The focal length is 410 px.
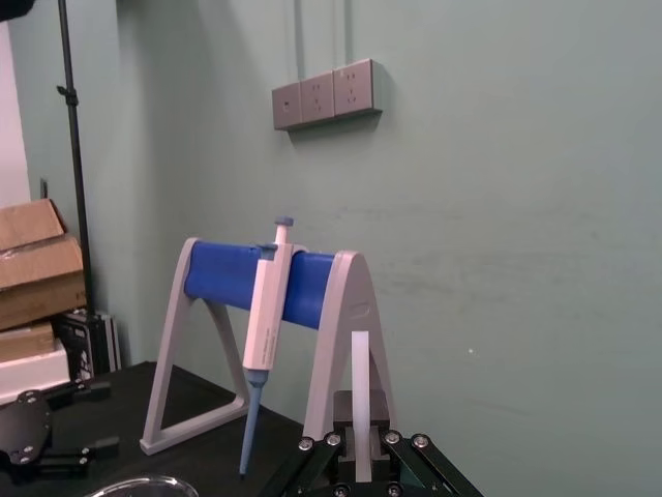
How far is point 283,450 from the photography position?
51.9 centimetres

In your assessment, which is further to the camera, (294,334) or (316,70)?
(294,334)

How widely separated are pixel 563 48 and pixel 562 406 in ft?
1.716

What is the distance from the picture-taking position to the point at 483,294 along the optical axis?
67.0 cm

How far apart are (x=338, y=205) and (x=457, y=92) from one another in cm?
31.0

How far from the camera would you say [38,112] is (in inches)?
78.02

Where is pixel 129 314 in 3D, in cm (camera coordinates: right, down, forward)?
(-77.4, 22.3, 152.7)

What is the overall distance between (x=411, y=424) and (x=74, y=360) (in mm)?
1420

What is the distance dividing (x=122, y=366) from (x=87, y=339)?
0.191 metres

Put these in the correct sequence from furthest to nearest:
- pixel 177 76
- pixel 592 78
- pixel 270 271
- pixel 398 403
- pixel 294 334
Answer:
1. pixel 177 76
2. pixel 294 334
3. pixel 398 403
4. pixel 592 78
5. pixel 270 271

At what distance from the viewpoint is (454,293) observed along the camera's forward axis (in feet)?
2.300

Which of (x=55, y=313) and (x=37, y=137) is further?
(x=37, y=137)

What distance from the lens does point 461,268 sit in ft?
2.260

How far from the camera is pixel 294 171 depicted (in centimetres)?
90.9

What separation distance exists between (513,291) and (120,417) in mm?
633

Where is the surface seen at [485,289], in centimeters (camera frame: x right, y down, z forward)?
(24.7, 5.6, 66.7)

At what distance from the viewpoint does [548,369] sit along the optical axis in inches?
24.37

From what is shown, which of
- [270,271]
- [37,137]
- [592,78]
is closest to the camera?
[270,271]

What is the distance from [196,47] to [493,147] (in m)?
0.868

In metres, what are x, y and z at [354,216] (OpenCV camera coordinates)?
(0.038, -0.076, 0.819)

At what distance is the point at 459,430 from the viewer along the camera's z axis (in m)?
0.724

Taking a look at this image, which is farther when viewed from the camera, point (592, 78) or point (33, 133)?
point (33, 133)

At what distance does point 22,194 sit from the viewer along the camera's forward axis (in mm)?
2200
